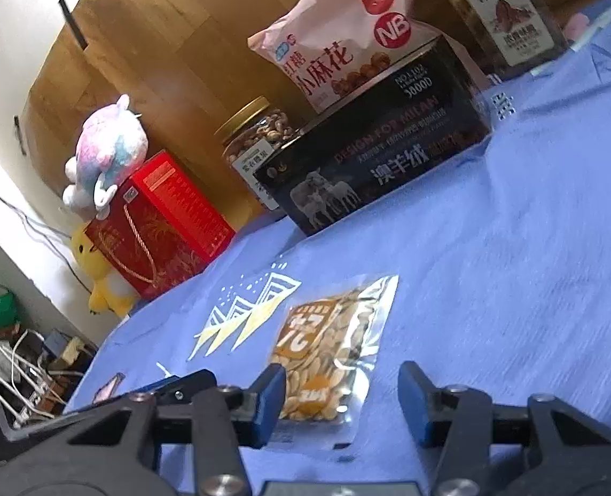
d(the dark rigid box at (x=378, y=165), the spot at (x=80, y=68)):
0.57m.
